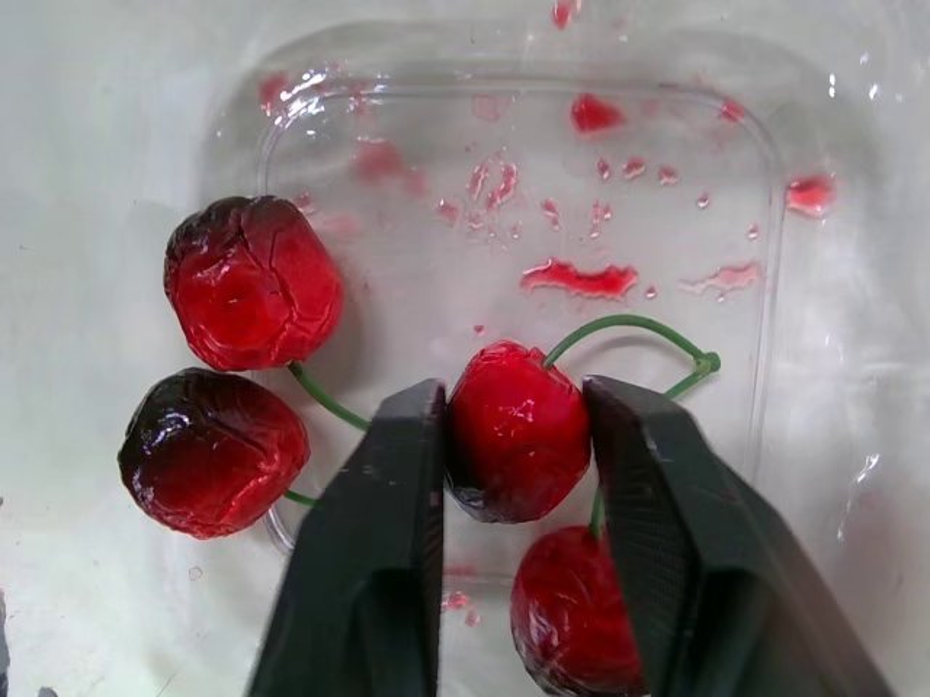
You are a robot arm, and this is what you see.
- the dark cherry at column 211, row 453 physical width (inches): 1.2
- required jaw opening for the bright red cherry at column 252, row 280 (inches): 1.1
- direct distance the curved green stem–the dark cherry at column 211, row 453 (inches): 3.4
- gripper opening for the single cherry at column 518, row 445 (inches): 0.9
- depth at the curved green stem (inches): 4.6
